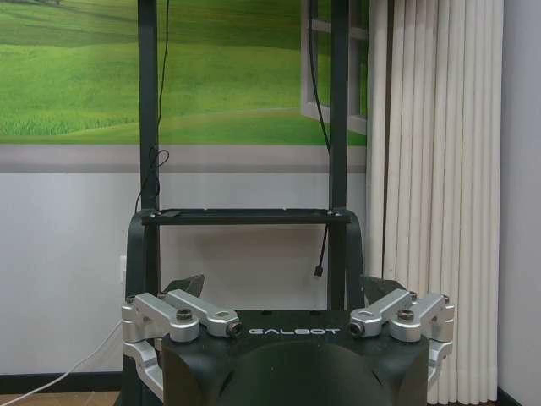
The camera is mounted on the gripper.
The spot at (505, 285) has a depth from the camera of 950 mm.
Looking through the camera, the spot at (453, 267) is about 934 mm away.
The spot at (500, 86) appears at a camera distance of 910 mm.
